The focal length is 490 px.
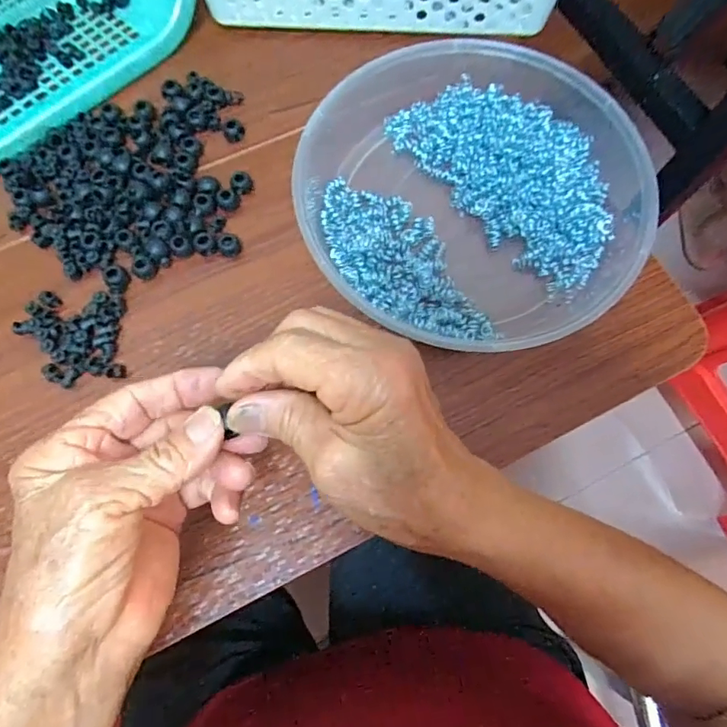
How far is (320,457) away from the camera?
18.3 cm

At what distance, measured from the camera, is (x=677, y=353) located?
0.325m

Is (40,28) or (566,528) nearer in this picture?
(566,528)

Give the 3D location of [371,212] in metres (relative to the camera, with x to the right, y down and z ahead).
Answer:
(0.006, -0.106, 0.347)

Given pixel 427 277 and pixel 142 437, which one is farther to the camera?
pixel 427 277

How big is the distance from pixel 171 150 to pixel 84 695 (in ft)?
1.097

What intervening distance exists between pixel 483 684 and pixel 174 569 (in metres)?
0.241

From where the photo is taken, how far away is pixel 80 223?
34.4 cm

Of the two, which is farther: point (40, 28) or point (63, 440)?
point (40, 28)

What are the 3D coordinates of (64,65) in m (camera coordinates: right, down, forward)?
(-0.238, -0.237, 0.392)

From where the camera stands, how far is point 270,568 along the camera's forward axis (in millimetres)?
288

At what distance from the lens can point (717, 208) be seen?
36.64 inches

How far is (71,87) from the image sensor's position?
1.260 feet

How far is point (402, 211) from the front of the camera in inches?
13.64

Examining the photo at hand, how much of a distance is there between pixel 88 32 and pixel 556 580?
1.703ft

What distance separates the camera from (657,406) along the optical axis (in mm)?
901

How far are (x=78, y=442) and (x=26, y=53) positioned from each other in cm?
37.1

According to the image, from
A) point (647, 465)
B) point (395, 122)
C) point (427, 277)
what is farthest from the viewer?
point (647, 465)

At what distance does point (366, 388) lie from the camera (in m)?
0.171

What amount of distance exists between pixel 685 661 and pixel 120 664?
0.795ft

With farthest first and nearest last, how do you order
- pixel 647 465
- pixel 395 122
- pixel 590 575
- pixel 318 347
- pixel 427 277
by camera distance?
pixel 647 465
pixel 395 122
pixel 427 277
pixel 590 575
pixel 318 347

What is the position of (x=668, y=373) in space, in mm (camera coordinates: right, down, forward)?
(199, 6, 321)
